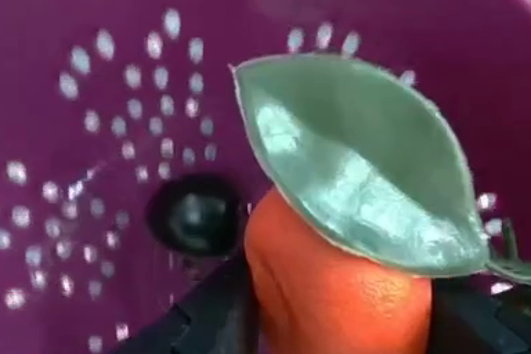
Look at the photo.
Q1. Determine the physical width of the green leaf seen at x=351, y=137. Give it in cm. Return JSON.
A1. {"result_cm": 3.1}

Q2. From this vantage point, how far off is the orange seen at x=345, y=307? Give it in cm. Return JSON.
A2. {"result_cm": 7.8}

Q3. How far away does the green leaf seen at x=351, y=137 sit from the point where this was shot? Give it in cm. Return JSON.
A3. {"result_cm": 7.5}

